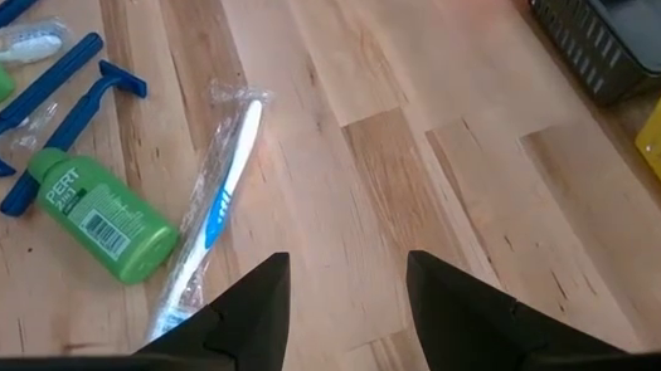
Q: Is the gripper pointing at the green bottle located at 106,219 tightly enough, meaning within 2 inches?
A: no
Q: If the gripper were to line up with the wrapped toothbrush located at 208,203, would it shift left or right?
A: left
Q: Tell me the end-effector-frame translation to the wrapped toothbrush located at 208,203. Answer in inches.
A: 2.8 inches left, then 1.1 inches down, then 4.5 inches forward
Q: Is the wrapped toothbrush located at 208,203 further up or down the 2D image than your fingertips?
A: up
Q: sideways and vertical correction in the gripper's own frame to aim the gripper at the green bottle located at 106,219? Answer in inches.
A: 4.7 inches left, then 1.2 inches down
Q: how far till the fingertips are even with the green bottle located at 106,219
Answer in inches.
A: approx. 3.8 inches
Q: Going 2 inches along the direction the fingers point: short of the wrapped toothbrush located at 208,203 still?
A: yes
